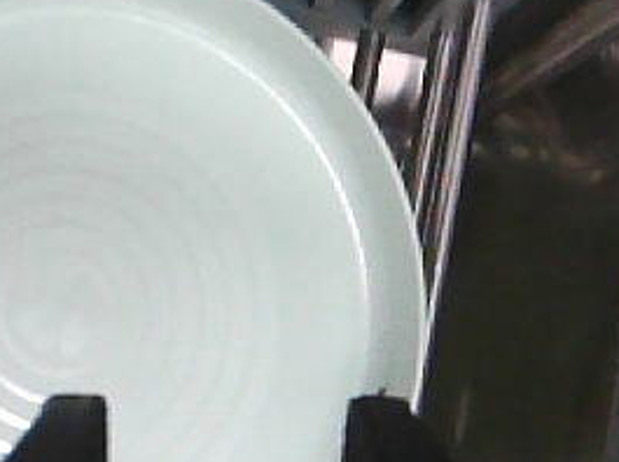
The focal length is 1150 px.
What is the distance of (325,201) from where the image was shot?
0.291 meters

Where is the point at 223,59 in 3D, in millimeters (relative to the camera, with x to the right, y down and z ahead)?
(-22, -44, 295)

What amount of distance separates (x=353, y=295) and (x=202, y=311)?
0.039 m

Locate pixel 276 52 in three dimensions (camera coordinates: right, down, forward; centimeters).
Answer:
(-0.8, -4.5, 28.7)

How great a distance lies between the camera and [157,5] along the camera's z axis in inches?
11.47

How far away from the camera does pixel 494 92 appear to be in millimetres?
306

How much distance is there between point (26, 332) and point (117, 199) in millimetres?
41

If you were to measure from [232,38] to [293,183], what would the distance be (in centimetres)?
4.0

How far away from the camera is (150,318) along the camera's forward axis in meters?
0.291

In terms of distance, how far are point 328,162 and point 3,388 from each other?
10.0cm

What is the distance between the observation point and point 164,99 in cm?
29.6

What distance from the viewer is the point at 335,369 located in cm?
28.6

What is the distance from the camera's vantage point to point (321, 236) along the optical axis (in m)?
0.291

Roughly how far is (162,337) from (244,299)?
2.3 cm

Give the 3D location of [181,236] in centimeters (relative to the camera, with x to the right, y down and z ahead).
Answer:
(-3.3, 0.2, 29.4)

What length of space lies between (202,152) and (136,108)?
21mm

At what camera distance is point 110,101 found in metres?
0.296

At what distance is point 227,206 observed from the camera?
0.966 ft
